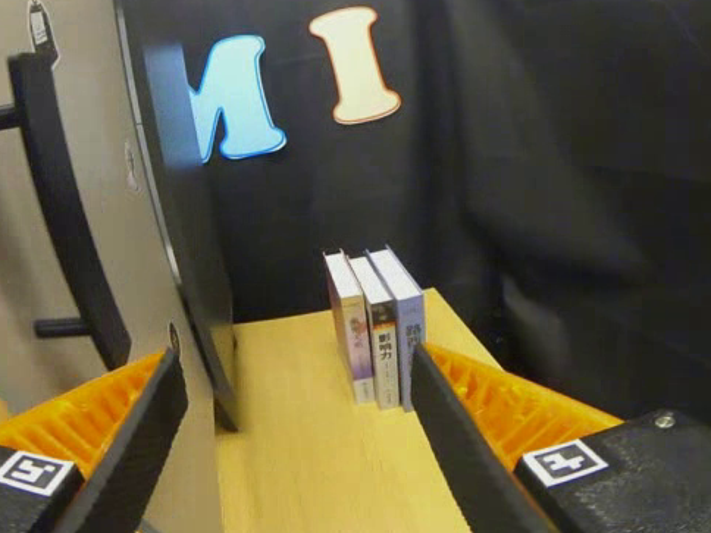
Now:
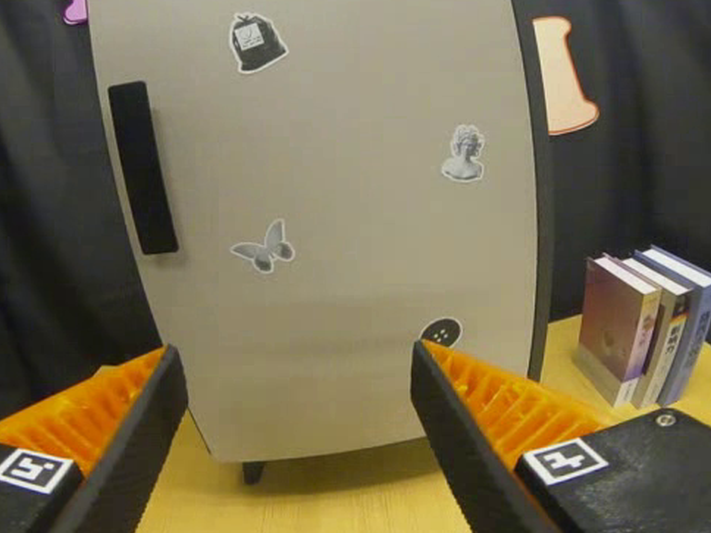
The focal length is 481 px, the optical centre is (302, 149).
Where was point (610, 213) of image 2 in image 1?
[411, 204]
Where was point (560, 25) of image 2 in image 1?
[364, 15]
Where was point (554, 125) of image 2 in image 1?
[346, 115]
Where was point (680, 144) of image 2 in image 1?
[491, 134]
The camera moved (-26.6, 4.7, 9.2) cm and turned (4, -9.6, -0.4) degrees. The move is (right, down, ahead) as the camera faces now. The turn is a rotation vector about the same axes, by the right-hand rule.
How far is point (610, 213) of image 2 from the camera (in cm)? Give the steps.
Match in image 1: (411, 204)
Lens distortion: too large to triangulate
Depth by eye ≈ 94.8 cm
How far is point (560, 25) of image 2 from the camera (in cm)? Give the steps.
Match in image 1: (364, 15)
Lens distortion: too large to triangulate
Depth by eye ≈ 96.7 cm
